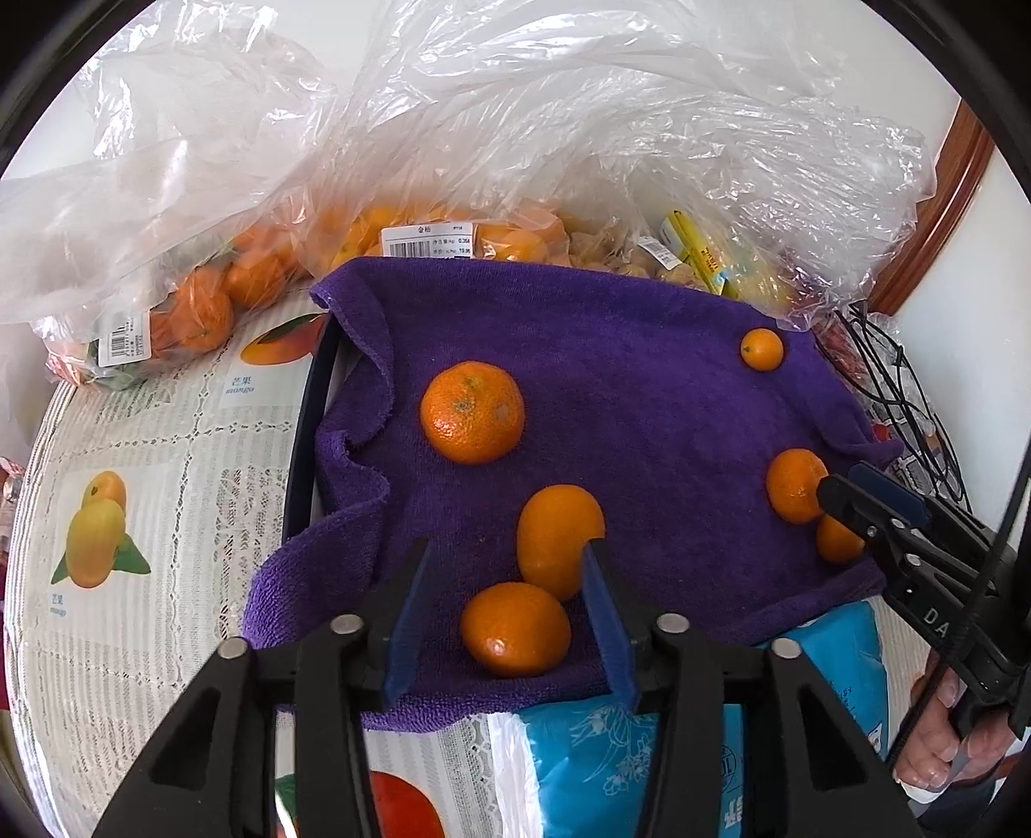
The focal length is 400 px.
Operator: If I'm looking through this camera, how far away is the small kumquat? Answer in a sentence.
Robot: The depth is 236 mm.
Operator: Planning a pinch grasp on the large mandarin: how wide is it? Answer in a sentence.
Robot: I'd put it at 41 mm.
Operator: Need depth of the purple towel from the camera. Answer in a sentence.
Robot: I'd say 210 mm.
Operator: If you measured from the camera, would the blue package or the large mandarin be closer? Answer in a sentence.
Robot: That would be the blue package.
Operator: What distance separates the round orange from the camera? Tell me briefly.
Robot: Close to 106 mm.
